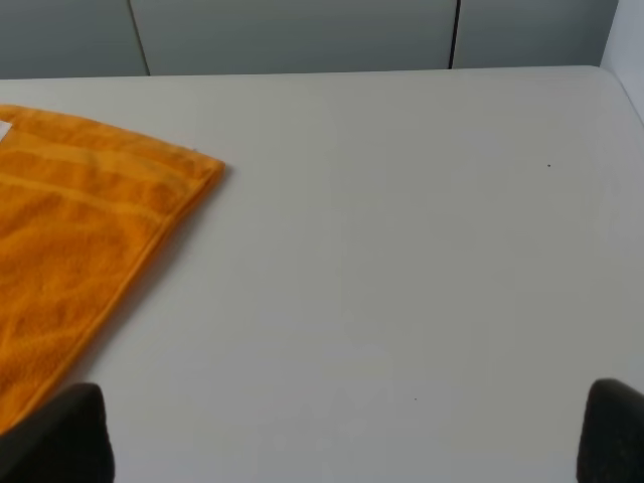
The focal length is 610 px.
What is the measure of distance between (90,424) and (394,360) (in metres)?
0.317

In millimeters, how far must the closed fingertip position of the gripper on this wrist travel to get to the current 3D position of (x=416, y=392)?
284

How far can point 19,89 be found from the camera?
0.636 m

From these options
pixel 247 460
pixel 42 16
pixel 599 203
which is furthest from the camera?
pixel 42 16

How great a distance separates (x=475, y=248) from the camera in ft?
1.541

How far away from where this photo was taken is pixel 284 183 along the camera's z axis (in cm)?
52.3

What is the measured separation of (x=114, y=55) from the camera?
740mm

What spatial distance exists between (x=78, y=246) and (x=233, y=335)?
0.497 feet

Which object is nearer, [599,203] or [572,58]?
[599,203]

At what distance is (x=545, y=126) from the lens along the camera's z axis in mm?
565

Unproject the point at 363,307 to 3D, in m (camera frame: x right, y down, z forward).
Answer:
(0.028, 0.046, 0.436)

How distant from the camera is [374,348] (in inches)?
16.26

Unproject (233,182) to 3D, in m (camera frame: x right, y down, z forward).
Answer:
(-0.077, -0.052, 0.525)

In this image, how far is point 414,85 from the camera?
0.615m

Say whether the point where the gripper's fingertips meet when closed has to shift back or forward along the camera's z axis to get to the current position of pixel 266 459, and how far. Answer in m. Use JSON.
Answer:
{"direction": "forward", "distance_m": 0.244}

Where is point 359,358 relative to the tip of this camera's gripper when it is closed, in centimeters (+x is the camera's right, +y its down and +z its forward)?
(2.1, 4.7, 28.8)

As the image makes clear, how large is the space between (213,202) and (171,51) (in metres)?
0.309

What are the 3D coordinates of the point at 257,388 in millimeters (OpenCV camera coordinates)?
(-43, 94, 396)

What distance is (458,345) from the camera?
413mm

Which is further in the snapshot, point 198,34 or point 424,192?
point 198,34

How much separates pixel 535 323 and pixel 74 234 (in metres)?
0.351

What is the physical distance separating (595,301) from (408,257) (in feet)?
0.439

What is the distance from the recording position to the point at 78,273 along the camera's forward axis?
462 millimetres

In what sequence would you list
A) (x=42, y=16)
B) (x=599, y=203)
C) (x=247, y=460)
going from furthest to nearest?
(x=42, y=16), (x=599, y=203), (x=247, y=460)

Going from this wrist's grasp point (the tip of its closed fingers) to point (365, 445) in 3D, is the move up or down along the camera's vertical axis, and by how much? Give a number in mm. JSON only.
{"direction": "down", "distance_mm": 91}

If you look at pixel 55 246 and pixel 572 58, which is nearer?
pixel 55 246

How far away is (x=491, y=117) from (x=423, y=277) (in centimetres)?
20.7
